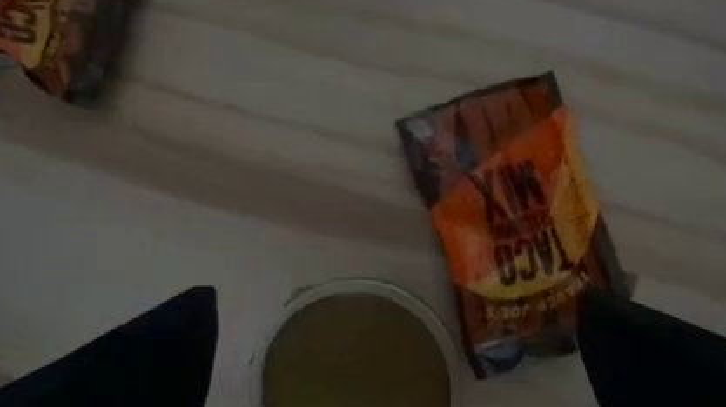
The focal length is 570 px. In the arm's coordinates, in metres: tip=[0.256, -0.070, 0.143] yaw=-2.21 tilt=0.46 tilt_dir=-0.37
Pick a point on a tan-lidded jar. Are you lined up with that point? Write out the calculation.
Tan-lidded jar: pixel (357, 381)
Where the gripper would land: (413, 293)
Gap right in the image ≈ -0.015 m
Gap up in the image ≈ -0.024 m
Image right, in the arm's axes = (cos(yaw), sin(yaw)) = (cos(-2.21), sin(-2.21)) = (-0.597, -0.803)
Image up, in the arm's axes = (-sin(yaw), cos(yaw)) = (0.803, -0.597)
Move = gap right × image right + gap up × image up = -0.015 × (-0.597, -0.803) + (-0.024) × (0.803, -0.597) = (-0.010, 0.026) m
New position = tip + move = (0.256, -0.070) + (-0.010, 0.026) = (0.246, -0.044) m
Length of the move = √((-0.010)² + 0.026²) = 0.028 m
Lined up (within 0.02 m)? 0.028 ≥ 0.02, so no
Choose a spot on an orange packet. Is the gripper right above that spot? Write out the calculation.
Orange packet: pixel (514, 225)
Where the gripper would land: (413, 293)
Gap right in the image ≈ 0.042 m
Gap up in the image ≈ 0.024 m
Image right, in the arm's axes = (cos(yaw), sin(yaw)) = (cos(-2.21), sin(-2.21)) = (-0.597, -0.803)
Image up, in the arm's axes = (-sin(yaw), cos(yaw)) = (0.803, -0.597)
Move = gap right × image right + gap up × image up = 0.042 × (-0.597, -0.803) + 0.024 × (0.803, -0.597) = (-0.006, -0.048) m
New position = tip + move = (0.256, -0.070) + (-0.006, -0.048) = (0.250, -0.118) m
Length of the move = √((-0.006)² + (-0.048)²) = 0.048 m
Lined up (within 0.02 m)? 0.048 ≥ 0.02, so no
